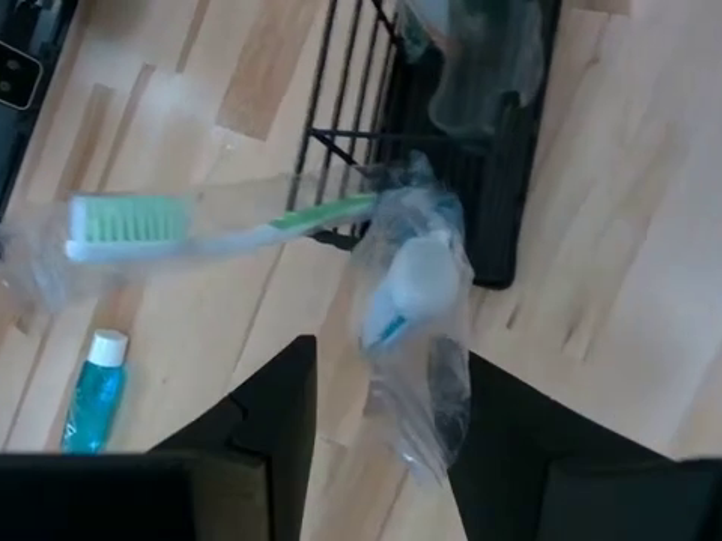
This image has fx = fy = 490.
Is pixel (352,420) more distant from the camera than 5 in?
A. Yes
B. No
A
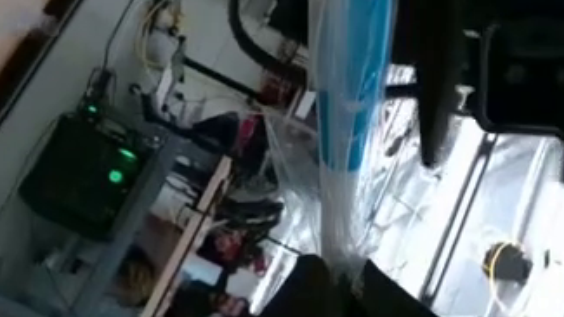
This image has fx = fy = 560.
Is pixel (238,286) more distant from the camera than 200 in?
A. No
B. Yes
A
